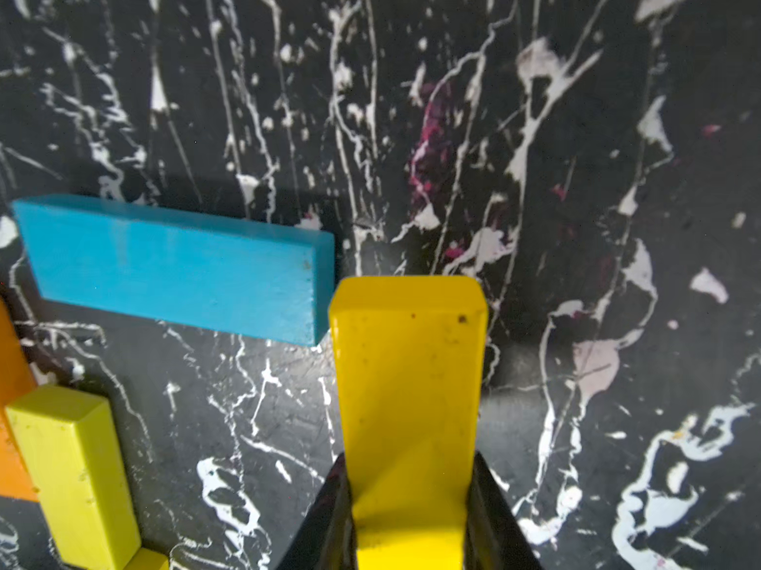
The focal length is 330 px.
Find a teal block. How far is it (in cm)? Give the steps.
Location: (177, 268)
Edges: (162, 320), (178, 210)
Size in pixels = √((178 − 162)² + (320 − 210)²) = 111 px
True size ≈ 3.1 cm
Distance from the camera = focal length × true size / size in pixels = 330 × 3.1 / 111 = 9.2 cm
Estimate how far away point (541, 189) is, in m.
0.086
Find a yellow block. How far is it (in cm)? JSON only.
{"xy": [409, 369], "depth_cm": 6.5}
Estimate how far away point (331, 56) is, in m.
0.083
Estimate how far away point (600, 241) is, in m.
0.089
